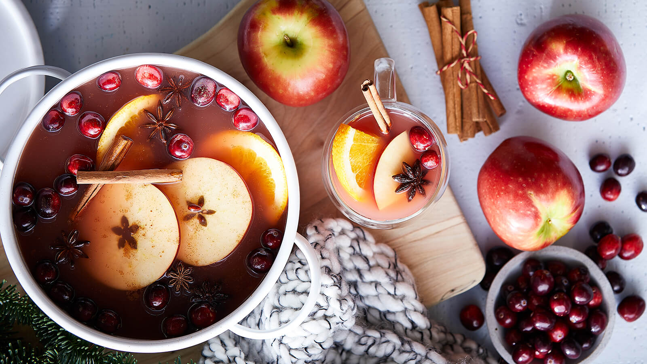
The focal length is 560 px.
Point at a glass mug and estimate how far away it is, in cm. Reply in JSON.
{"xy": [383, 160], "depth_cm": 38.4}
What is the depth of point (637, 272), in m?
0.473
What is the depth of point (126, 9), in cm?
43.4
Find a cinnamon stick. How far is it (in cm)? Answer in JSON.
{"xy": [453, 71], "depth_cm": 44.2}
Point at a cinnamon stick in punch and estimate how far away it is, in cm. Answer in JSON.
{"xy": [129, 176], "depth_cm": 34.1}
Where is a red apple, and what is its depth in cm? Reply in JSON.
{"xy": [530, 192], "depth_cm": 40.9}
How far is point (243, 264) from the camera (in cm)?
35.9
